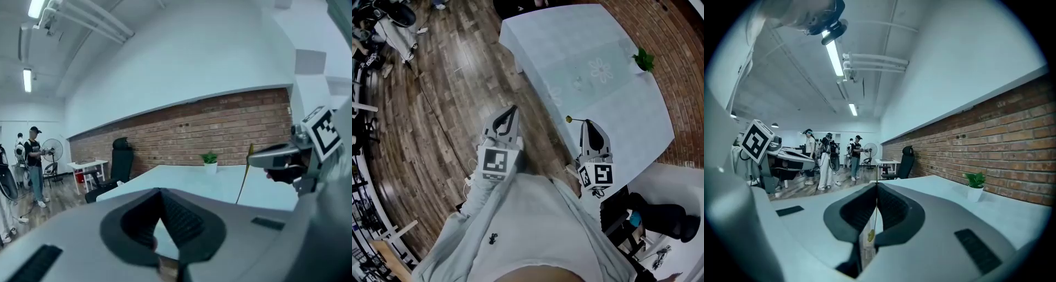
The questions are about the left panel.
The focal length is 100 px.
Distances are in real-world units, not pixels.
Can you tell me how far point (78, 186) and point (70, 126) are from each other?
1.822m

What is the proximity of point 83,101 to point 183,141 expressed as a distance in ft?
8.254

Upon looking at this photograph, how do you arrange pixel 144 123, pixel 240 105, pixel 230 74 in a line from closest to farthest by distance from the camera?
1. pixel 230 74
2. pixel 240 105
3. pixel 144 123

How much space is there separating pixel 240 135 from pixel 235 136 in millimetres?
47

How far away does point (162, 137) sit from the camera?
122.5cm

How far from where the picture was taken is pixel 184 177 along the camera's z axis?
819 mm

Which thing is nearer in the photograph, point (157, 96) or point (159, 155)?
point (157, 96)

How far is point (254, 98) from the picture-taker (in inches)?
33.07

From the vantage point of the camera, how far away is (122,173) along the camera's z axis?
1200mm

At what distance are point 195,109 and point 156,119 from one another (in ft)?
1.567

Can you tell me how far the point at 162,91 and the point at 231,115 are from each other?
28.61 inches

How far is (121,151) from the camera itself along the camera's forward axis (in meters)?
1.310

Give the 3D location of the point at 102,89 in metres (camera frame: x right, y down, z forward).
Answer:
(-1.274, -0.914, 1.448)

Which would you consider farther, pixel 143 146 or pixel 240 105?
pixel 143 146

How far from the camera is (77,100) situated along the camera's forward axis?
1.945 m

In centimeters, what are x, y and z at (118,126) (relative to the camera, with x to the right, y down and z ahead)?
(-92.3, -23.4, 151.7)

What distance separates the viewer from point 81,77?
1.873m

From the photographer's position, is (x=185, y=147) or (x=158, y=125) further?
(x=158, y=125)

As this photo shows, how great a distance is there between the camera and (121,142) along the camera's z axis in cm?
128.2

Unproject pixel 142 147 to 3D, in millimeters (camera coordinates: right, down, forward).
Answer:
(-443, 86, 1349)

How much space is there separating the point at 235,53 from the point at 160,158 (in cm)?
136.5

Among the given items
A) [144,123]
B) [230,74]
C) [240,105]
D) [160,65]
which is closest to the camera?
[230,74]

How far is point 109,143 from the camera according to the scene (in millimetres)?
1639
